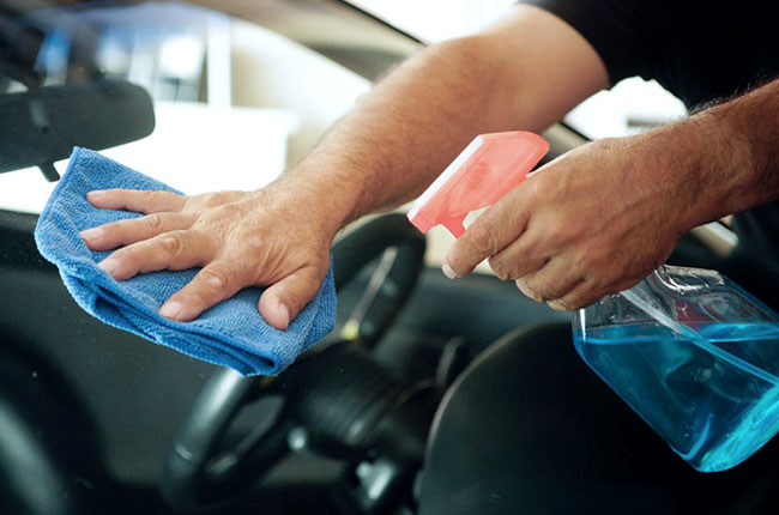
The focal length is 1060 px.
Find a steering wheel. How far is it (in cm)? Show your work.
Location: (305, 386)
Endpoints: (182, 508), (424, 244)
Apparent size = √((424 - 182)² + (508 - 244)²) = 358 px
Physical size ≈ 31.5 cm
Depth = focal length · physical size / apparent size = 1060 · 31.5 / 358 = 93.3 cm
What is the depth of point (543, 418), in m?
0.984
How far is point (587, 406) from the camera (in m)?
1.006
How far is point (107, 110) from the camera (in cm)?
97.7
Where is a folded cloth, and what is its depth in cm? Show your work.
Location: (152, 289)
Endpoints: (44, 210), (291, 361)
Apparent size = √((291 - 44)² + (361 - 210)²) = 289 px
Physical size ≈ 21.6 cm
Depth = focal length · physical size / apparent size = 1060 · 21.6 / 289 = 79.2 cm
